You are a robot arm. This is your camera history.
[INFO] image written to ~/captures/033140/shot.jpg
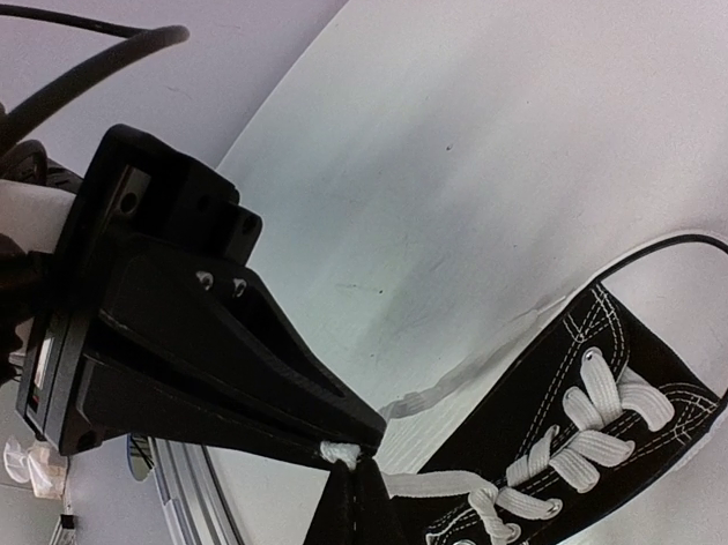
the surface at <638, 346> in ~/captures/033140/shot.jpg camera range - 121 mm
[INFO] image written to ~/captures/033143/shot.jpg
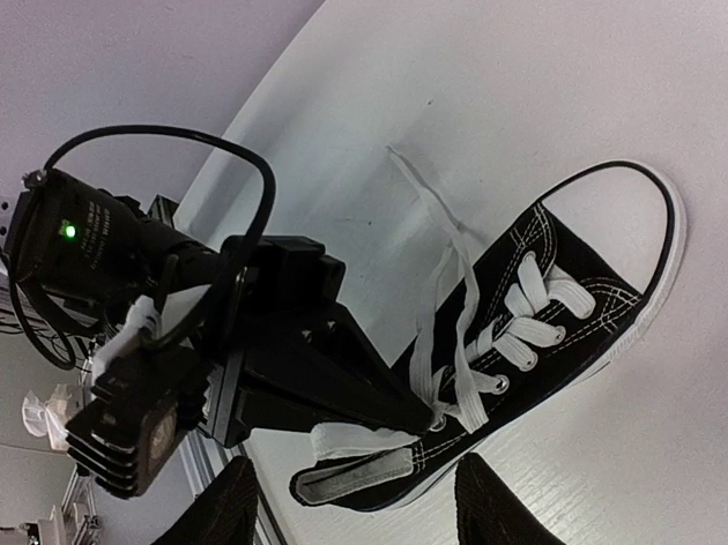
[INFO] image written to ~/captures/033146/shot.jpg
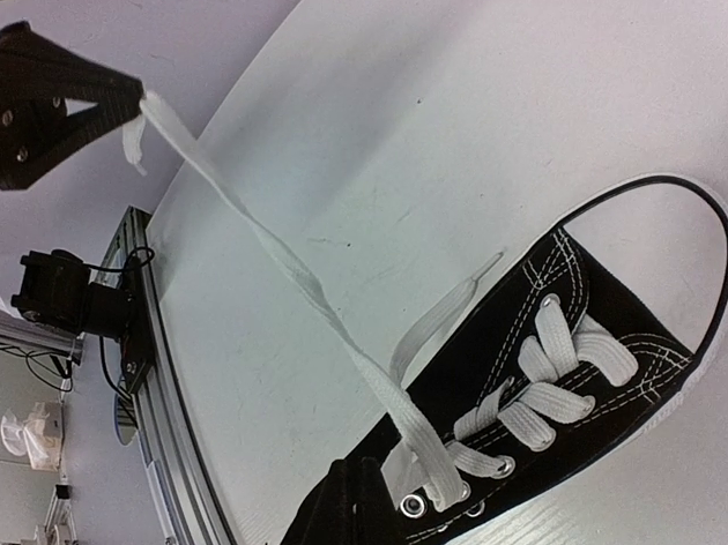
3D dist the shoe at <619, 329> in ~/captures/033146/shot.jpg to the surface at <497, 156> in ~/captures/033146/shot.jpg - 128 mm
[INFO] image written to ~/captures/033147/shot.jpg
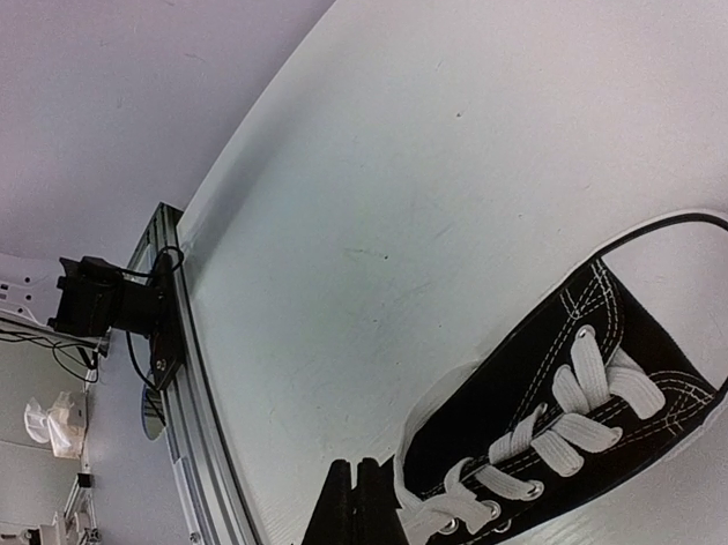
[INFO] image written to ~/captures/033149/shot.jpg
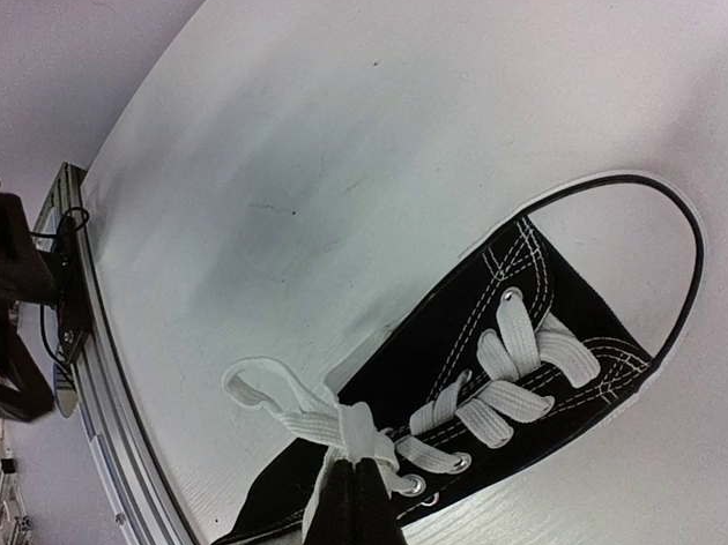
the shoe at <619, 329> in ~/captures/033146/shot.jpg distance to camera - 110 mm
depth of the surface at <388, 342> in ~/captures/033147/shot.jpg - 240 mm
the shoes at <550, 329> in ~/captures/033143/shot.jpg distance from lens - 151 mm
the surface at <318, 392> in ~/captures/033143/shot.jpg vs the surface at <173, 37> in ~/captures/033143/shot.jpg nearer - the surface at <318, 392> in ~/captures/033143/shot.jpg
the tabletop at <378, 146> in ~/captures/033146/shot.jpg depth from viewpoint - 268 mm
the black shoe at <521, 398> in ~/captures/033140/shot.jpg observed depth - 154 mm
